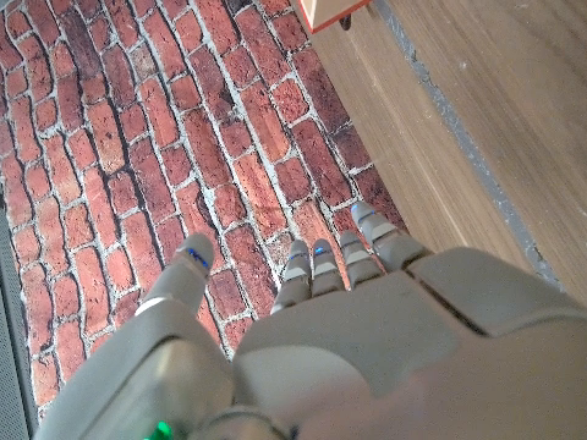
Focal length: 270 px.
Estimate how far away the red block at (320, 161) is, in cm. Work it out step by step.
True size ≈ 17.8 cm
Edge pixels: (301, 122), (341, 202)
Size in pixels = √((341 - 301)² + (202 - 122)²) = 89 px
Distance = focal length × true size / size in pixels = 270 × 17.8 / 89 = 54.0 cm
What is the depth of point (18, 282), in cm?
61.5
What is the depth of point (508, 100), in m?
0.195
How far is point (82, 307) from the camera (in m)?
0.576
